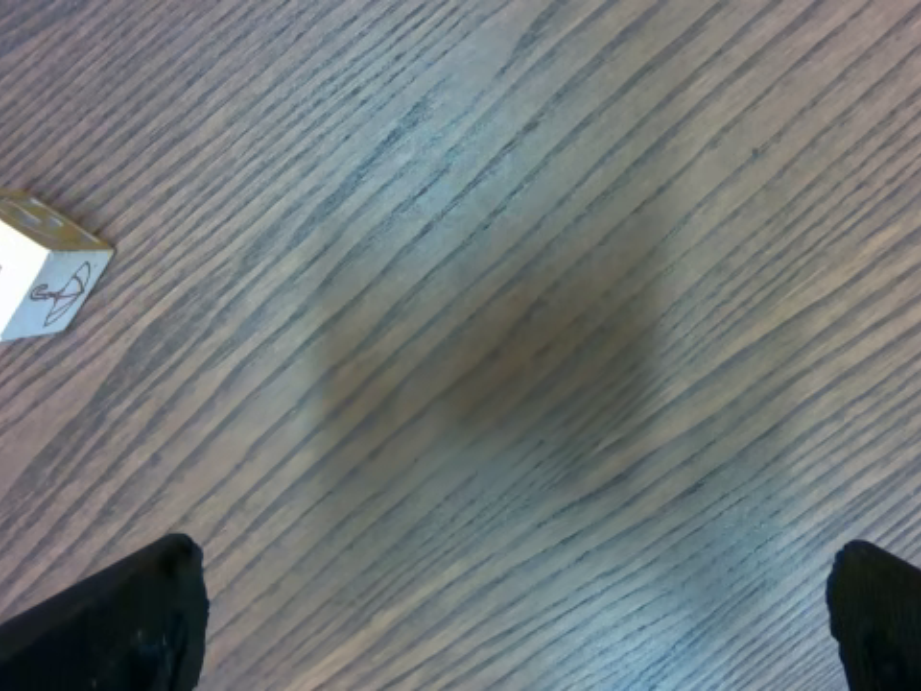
My camera shows the cube located at (14, 262); should I move up or down in this frame to point straight at it?
Answer: Up.
Test item: indicate whether the cube located at (14, 262) is located left or right of the gripper.
Answer: Left.
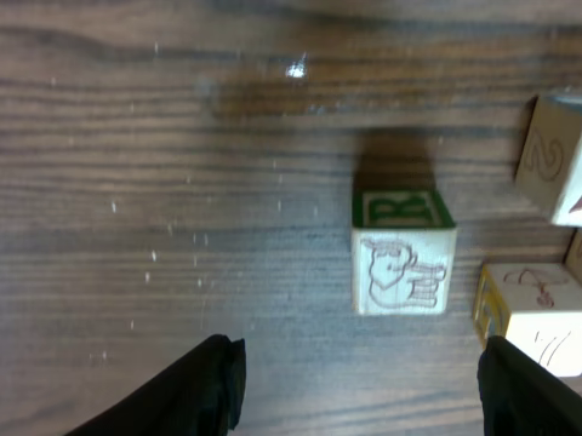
Test item: indicate whether the leaf-printed cube located at (536, 309) is located left or right of the gripper.
Answer: Right.
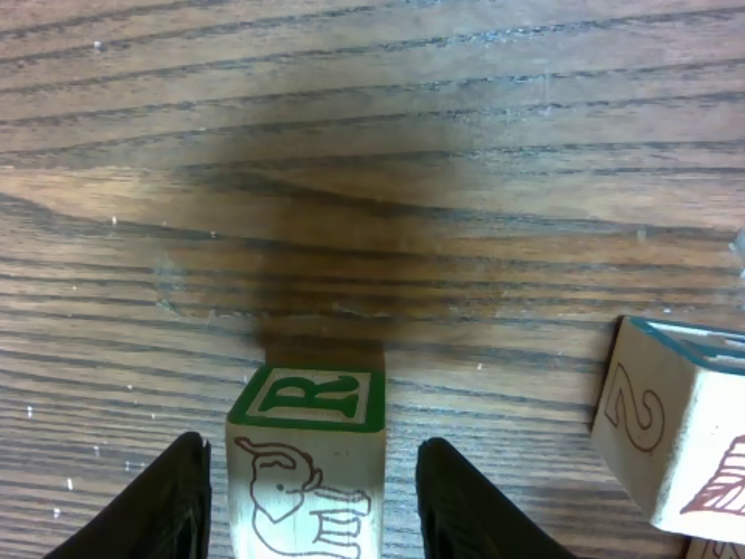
Test item: indicate whether the leaf-printed cube located at (711, 413) is located left or right of the gripper.
Answer: Right.
